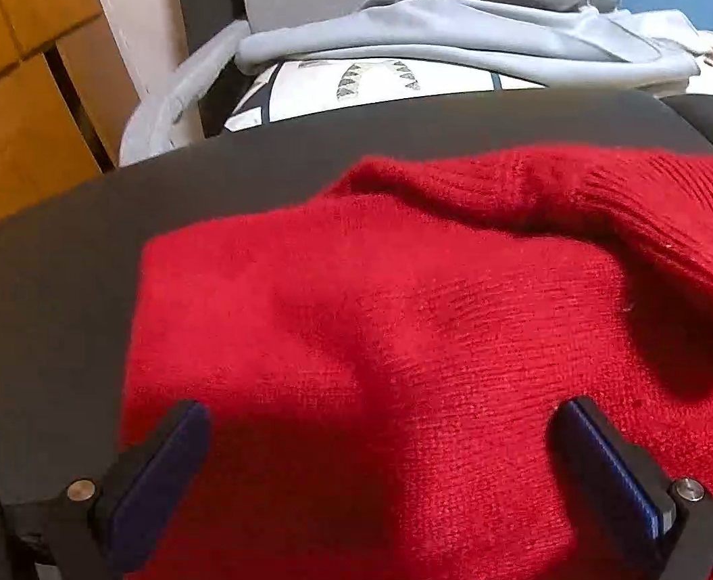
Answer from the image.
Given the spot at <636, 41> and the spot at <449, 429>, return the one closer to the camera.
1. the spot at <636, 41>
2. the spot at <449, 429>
2.
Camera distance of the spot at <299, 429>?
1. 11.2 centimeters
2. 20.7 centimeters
1.
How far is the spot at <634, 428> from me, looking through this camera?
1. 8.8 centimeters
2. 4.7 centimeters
1.
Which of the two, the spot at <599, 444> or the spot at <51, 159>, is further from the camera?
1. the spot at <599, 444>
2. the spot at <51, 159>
2.
